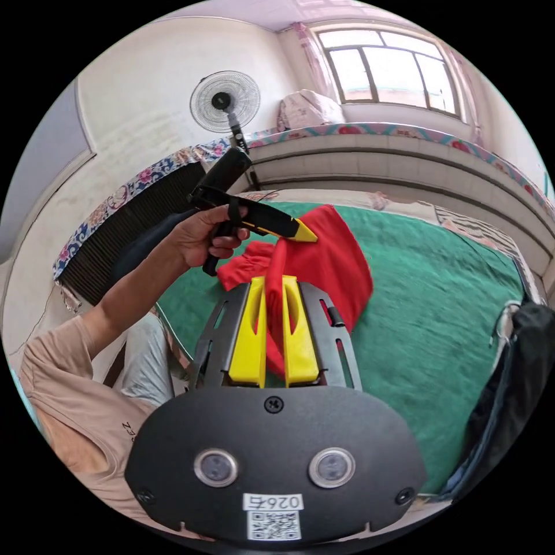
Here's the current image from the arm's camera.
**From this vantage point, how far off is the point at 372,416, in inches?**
Around 1.5 in.

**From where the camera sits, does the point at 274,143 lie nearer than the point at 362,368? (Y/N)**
N.

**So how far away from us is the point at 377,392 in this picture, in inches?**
Around 9.8 in.

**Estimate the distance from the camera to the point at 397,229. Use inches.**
Around 19.5 in.

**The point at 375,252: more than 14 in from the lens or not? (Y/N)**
Y.

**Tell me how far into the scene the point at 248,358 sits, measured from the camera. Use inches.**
Around 2.7 in.

